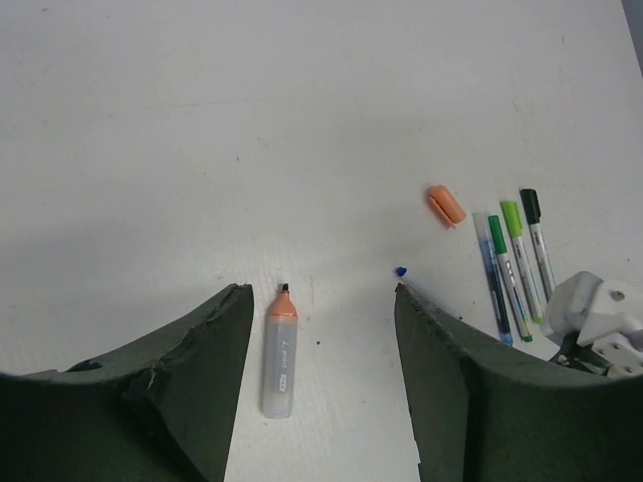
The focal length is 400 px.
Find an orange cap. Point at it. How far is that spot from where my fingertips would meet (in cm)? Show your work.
Where the fingertips would meet: at (322, 292), depth ≈ 14.9 cm
Orange cap: at (440, 198), depth ≈ 38.3 cm
Forward = object depth − fingertip depth = 38.3 − 14.9 = 23.4 cm
Right of the fingertips ≈ 11.5 cm
Down from the fingertips ≈ -6.3 cm
Total distance = √(forward² + right² + down²) = √(23.4² + 11.5² + (-6.3)²) = 26.8 cm
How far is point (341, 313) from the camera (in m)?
0.344
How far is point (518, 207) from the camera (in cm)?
44.6
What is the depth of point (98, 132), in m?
0.285
